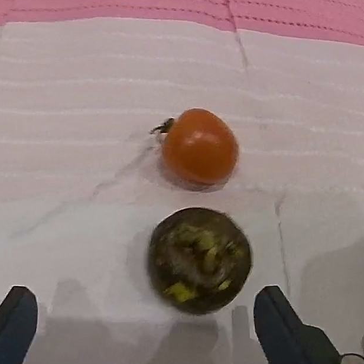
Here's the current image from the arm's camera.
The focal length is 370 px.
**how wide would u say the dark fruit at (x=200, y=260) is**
4.1cm

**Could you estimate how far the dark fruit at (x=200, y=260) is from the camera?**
13.1cm

